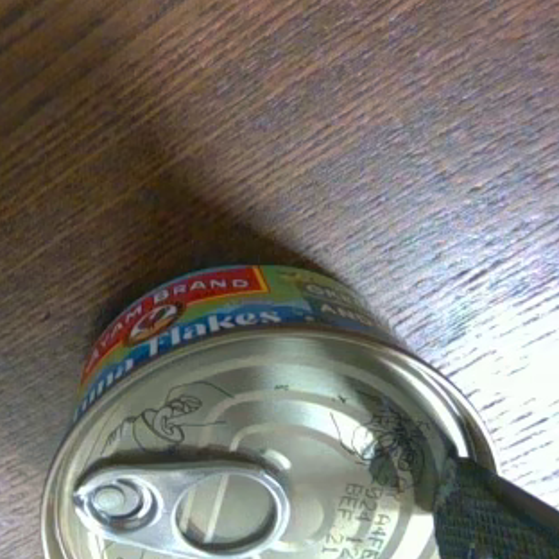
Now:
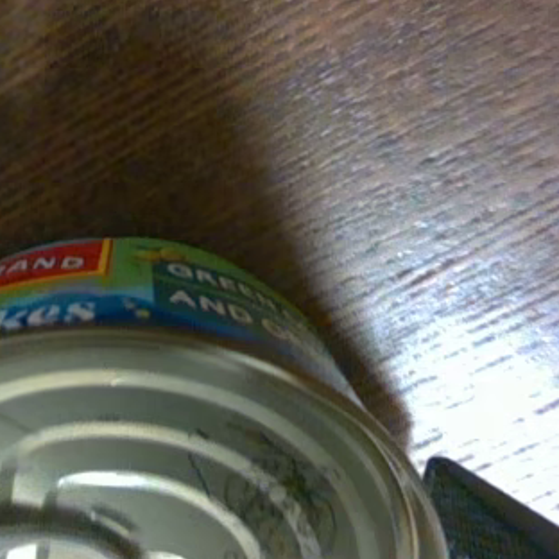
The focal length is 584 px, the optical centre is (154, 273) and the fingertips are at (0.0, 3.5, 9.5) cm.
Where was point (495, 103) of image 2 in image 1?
[522, 143]
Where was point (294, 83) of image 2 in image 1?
[371, 144]
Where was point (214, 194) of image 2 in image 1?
[315, 227]
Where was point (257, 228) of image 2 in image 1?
[348, 249]
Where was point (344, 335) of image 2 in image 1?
[420, 324]
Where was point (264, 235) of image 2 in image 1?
[353, 254]
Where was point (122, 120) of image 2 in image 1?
[249, 181]
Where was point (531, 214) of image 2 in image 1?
out of view
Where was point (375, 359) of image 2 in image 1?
[445, 340]
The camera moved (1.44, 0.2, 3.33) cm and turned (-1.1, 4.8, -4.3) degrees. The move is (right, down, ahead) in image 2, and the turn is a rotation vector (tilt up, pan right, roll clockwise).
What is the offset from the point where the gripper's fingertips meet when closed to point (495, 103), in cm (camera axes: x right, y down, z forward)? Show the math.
Same point in image 1: (522, 143)
Lens distortion: small
Without the rotation = (522, 143) rotated by (1.1, -4.8, 4.3) degrees = (467, 163)
Shift in y = 163 − 103 = 60 px
Pixels from centre = 163 − 273 = -110 px
Depth = (focal length × move down − pixels from centre × move ahead) ÷ shift = (584 × 0.2 − (-110) × 3.33) ÷ 60 = (116.8 − (-366.3)) ÷ 60 = 483.1 ÷ 60 = 8.1 cm
Right of the camera = (x − centre x) × depth ÷ focal length = (495 − 154) × 8.1 ÷ 584 = 4.7 cm
Down from the camera = (y − centre y) × depth ÷ focal length = (103 − 273) × 8.1 ÷ 584 = -2.4 cm
Offset = (right, down, depth) − fingertips = (4.7, -2.4, 8.1) − (0.0, 3.5, 9.5) = (4.7, -5.9, -1.4) cm
Would closing now pinch that exact spot? no
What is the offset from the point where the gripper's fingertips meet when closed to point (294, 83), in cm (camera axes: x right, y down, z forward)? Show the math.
Same point in image 1: (371, 144)
Lens distortion: small
Without the rotation = (371, 144) rotated by (1.1, -4.8, 4.3) degrees = (327, 150)
Shift in y = 150 − 83 = 67 px
Pixels from centre = 150 − 273 = -123 px
Depth = (focal length × move down − pixels from centre × move ahead) ÷ shift = (584 × 0.2 − (-123) × 3.33) ÷ 67 = (116.8 − (-409.59)) ÷ 67 = 526.39 ÷ 67 = 7.9 cm
Right of the camera = (x − centre x) × depth ÷ focal length = (294 − 154) × 7.9 ÷ 584 = 1.9 cm
Down from the camera = (y − centre y) × depth ÷ focal length = (83 − 273) × 7.9 ÷ 584 = -2.6 cm
Offset = (right, down, depth) − fingertips = (1.9, -2.6, 7.9) − (0.0, 3.5, 9.5) = (1.9, -6.1, -1.6) cm
Would closing now pinch that exact spot? no
